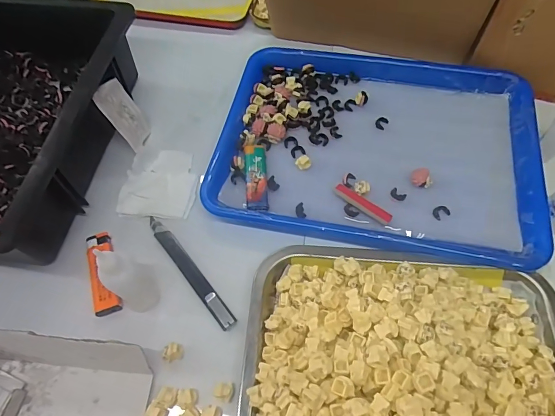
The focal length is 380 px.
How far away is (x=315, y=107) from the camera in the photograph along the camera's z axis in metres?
0.459

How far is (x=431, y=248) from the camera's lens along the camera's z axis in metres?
0.350

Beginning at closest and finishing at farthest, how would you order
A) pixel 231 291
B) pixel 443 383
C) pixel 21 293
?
pixel 443 383
pixel 231 291
pixel 21 293

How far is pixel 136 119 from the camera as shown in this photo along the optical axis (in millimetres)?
450

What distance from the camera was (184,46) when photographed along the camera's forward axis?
0.531 metres

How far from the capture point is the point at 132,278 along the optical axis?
319 mm

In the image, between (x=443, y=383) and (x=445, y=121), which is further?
(x=445, y=121)

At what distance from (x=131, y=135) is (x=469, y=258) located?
1.215 feet

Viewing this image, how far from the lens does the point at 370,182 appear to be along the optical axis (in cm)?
40.3

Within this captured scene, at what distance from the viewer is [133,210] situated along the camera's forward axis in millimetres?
408

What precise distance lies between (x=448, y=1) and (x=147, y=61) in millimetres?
403

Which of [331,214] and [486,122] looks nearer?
[331,214]

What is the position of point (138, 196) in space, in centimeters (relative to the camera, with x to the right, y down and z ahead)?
(-14.9, -1.2, 41.2)

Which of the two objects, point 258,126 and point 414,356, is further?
point 258,126

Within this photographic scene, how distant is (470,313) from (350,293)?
0.313ft

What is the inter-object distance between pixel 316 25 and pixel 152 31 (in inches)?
8.64

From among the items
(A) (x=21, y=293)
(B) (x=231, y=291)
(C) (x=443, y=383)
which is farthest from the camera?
(A) (x=21, y=293)

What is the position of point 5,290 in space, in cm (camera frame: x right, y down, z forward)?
(-28.2, 8.5, 39.6)

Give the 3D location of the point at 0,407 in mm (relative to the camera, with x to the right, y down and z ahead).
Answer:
(-224, 161, 310)

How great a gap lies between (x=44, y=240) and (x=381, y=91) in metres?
0.401

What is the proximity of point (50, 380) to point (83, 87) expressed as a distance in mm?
269

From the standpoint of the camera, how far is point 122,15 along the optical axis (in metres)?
0.436

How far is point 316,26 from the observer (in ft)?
1.712
